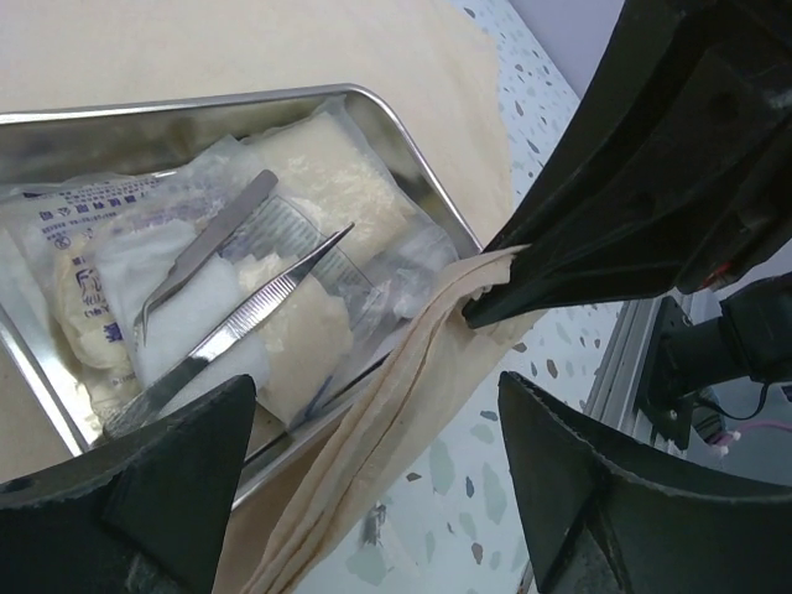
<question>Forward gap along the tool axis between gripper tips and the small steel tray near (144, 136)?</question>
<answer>In the pointing direction, the distance still to close between the jaws and the small steel tray near (144, 136) is 12 centimetres.</answer>
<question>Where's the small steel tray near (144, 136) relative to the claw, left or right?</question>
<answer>Relative to the gripper, the small steel tray near (144, 136) is on the left.</answer>
